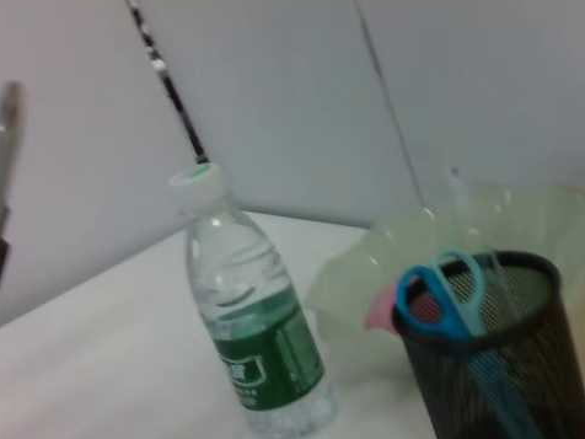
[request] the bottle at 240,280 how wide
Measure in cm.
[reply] Around 5.7cm across.
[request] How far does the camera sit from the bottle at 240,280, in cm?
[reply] Its depth is about 44.0cm.
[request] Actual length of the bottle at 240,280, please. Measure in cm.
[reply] It's about 18.2cm long.
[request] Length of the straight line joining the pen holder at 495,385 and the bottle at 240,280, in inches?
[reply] Roughly 6.7in in a straight line.
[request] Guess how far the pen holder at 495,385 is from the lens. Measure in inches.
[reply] Maybe 13.4in.
